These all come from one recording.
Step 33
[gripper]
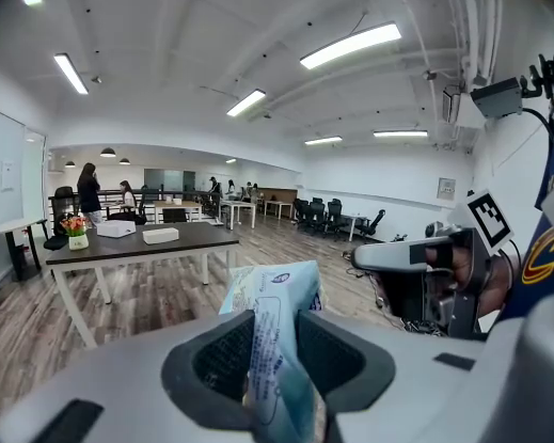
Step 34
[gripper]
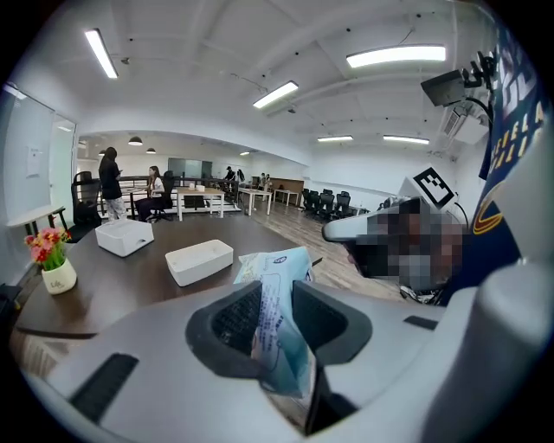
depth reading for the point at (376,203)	3.96 m.
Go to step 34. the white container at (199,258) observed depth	0.37 m.
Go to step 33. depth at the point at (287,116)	4.19 m.
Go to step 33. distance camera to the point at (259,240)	3.64 m.
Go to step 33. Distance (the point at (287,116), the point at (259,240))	3.53 m.
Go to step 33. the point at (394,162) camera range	3.95 m.
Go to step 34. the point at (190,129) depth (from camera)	2.52 m.
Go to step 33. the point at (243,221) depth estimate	5.59 m.
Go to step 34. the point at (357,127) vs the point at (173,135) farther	The point at (357,127).
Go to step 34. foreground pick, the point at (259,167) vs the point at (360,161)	The point at (360,161).
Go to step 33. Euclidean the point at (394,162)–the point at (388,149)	0.43 m.
